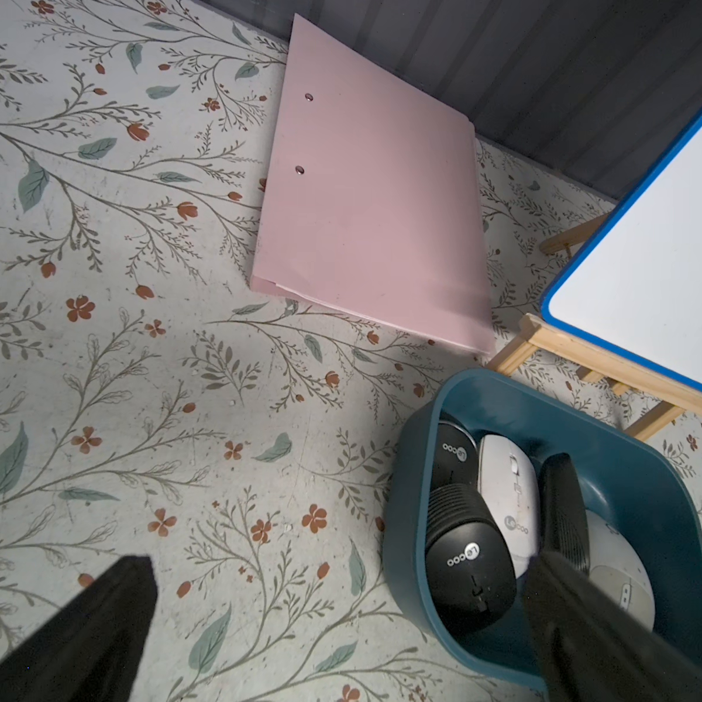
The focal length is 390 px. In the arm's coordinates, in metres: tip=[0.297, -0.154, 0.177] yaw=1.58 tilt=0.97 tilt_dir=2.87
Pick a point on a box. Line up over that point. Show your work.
Box: at (636, 468)
Where the gripper would land: (230, 560)
Offset right in the picture ≈ 0.312 m
Offset up in the picture ≈ 0.061 m
Picture right, in the arm's axes = (cos(yaw), sin(yaw)) = (cos(1.58), sin(1.58)) = (-0.009, 1.000)
Picture up, in the arm's axes = (-sin(yaw), cos(yaw)) = (-1.000, -0.009)
Move = offset right × picture right + offset up × picture up = 0.312 × (-0.009, 1.000) + 0.061 × (-1.000, -0.009) = (-0.064, 0.311) m
New position = tip + move = (0.297, -0.154) + (-0.064, 0.311) = (0.233, 0.157) m
Length of the move = √((-0.064)² + 0.311²) = 0.318 m
Lined up before the move (within 0.02 m)? 0.318 ≥ 0.02, so no
